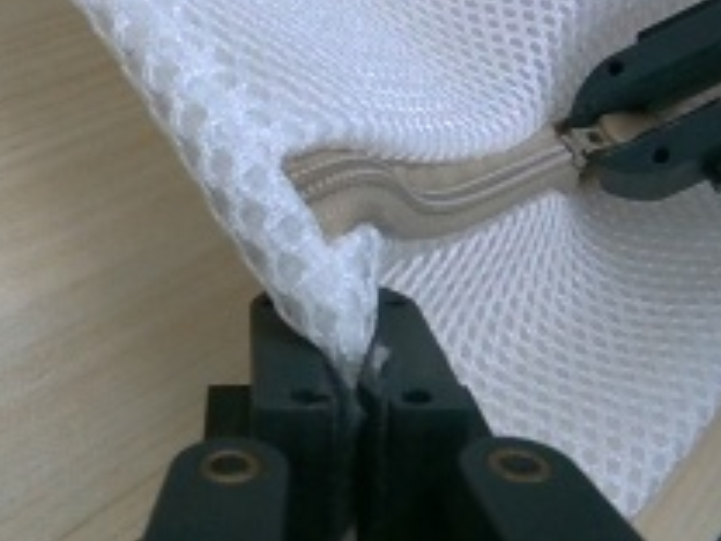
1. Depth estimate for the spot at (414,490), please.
7.8 centimeters
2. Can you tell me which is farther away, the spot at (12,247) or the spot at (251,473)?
the spot at (12,247)
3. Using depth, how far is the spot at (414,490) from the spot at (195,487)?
2.4 centimeters
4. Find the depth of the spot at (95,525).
11.5 centimeters
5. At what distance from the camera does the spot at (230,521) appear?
6.1 centimeters
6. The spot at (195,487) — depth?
6.5 centimeters
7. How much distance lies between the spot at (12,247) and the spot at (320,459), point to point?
7.7 centimeters
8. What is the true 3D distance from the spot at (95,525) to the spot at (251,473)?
6.0 centimeters
